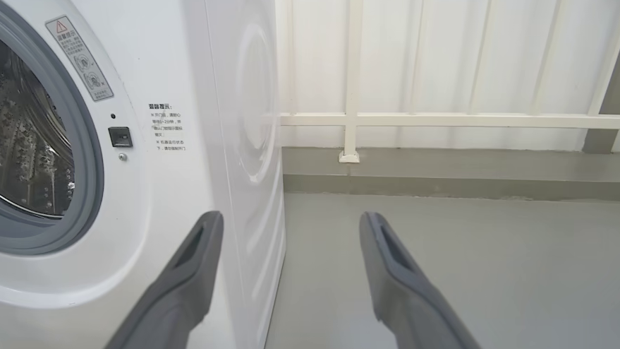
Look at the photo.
### For this image, determine the depth of the spot at column 365, row 311.
707 millimeters

### Which one is deeper in the image, the white railing at column 465, row 121 or the machine at column 167, row 18?
the white railing

### Compute the depth of the spot at column 314, row 131 in camera coordinates.
1213 millimeters

### Where along the depth axis is the spot at column 518, row 138, counting from the camera?
1208 millimeters

